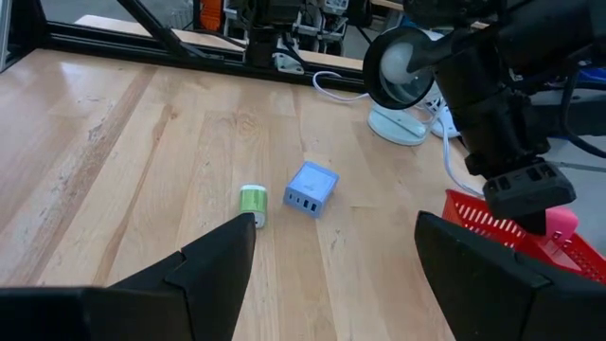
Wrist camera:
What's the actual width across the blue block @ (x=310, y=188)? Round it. 4 centimetres
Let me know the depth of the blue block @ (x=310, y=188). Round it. 33 centimetres
